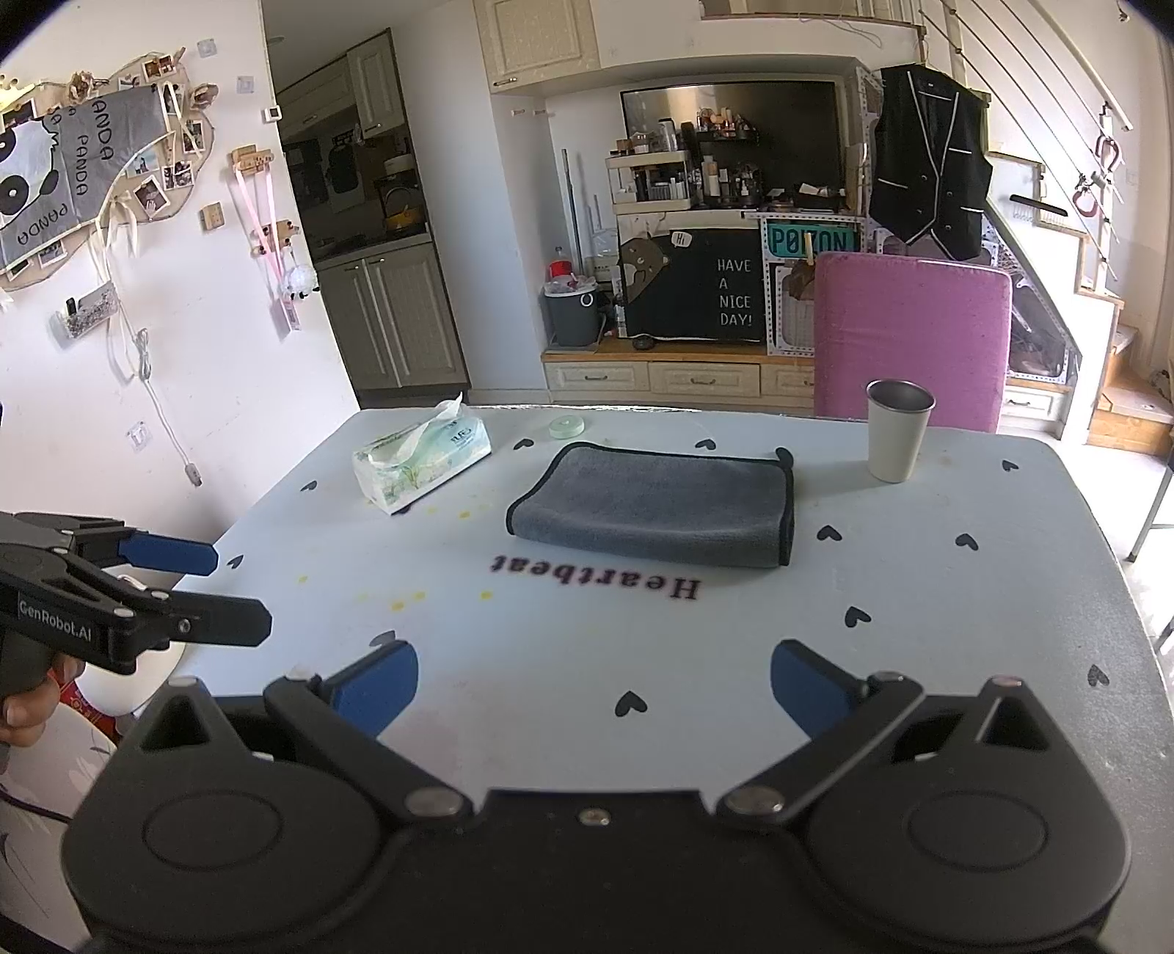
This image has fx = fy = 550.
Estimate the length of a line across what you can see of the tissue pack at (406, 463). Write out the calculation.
Physical size ≈ 19.0 cm
Edge pixels: (361, 489), (482, 421)
Apparent size = √((482 − 361)² + (489 − 421)²) = 139 px
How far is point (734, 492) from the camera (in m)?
0.596
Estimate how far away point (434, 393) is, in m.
2.860
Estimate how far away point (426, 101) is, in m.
1.788
